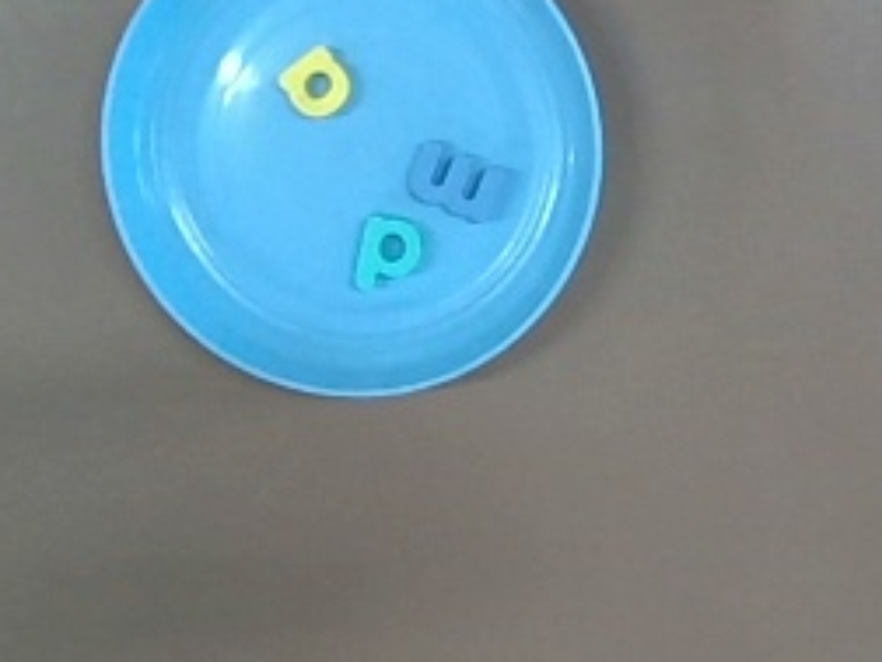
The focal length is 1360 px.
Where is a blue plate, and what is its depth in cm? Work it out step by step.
Pixel: (348, 103)
Edge pixels: (103, 145), (600, 145)
Span in the image = 600 - 103 = 497 px
Real span ≈ 19.6 cm
Depth = focal length · real span / span in the image = 1360 · 19.6 / 497 = 53.6 cm
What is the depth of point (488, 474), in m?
0.579
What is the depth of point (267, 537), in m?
0.583
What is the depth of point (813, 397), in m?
0.574
